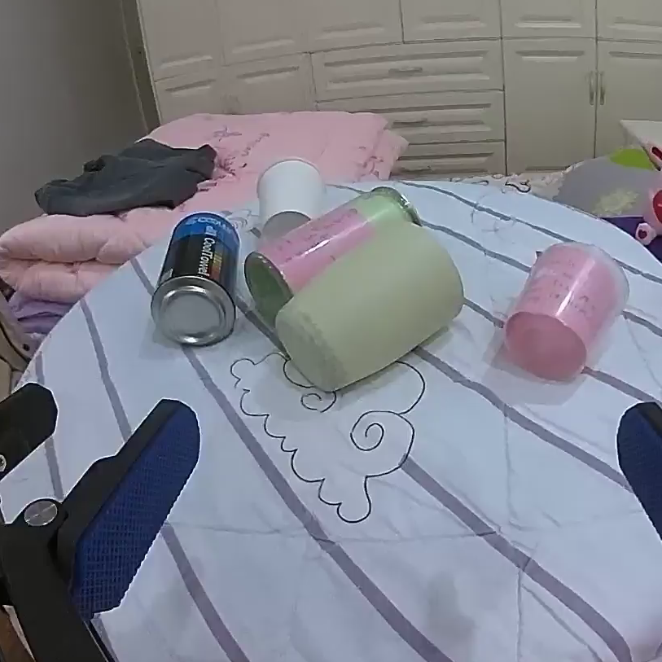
(1) What is the longest dimension of the pink cup near <570, 303>?
Solution: 0.089 m
(2) Quick one: depth of the striped cloth near <416, 563>?
Solution: 0.199 m
(3) Camera distance of the blue can?
Solution: 0.340 m
